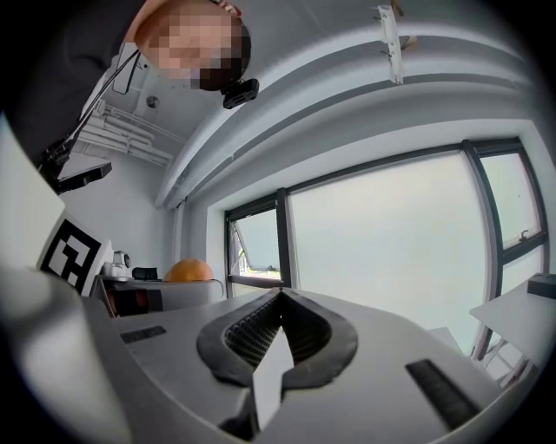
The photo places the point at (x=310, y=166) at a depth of eight hundred sixty-one millimetres.
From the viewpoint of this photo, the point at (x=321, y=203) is one thousand forty-four millimetres away.
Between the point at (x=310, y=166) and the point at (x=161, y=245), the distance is two thousand three hundred sixty-eight millimetres.
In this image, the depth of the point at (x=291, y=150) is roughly eight hundred forty-seven millimetres.
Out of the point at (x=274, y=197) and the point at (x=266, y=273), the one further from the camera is the point at (x=266, y=273).
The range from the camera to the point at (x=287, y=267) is one thousand forty-one millimetres.
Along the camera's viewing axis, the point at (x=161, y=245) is one thousand six hundred fifty-two millimetres out.
